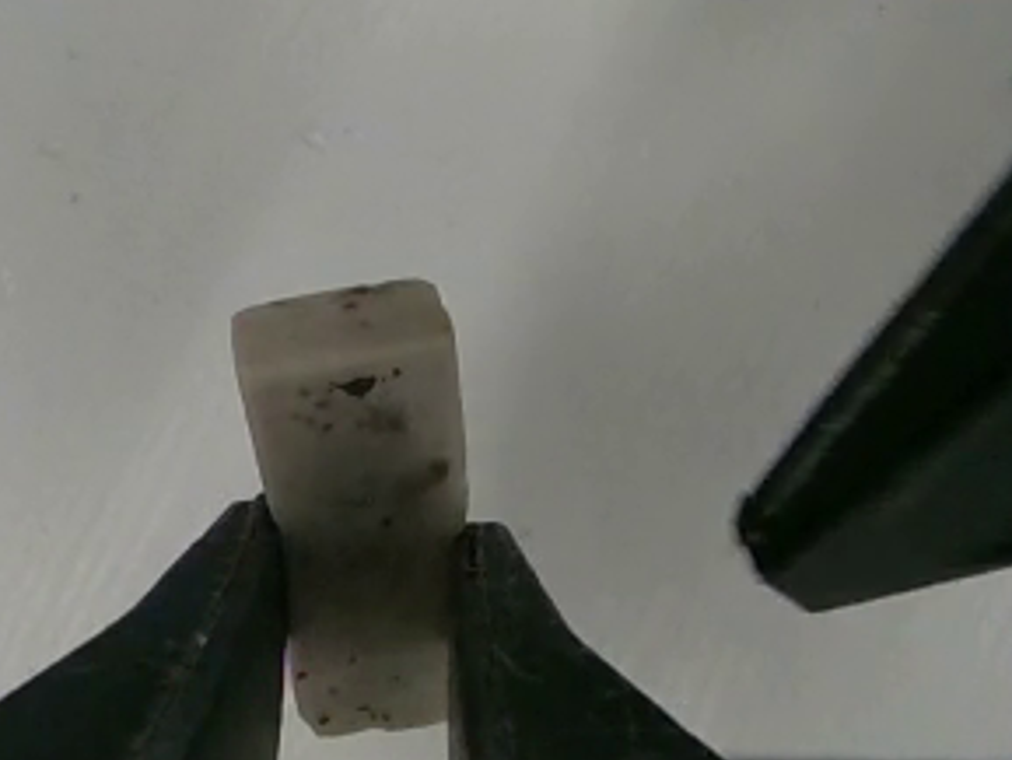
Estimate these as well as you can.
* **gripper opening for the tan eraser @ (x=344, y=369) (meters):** 0.018
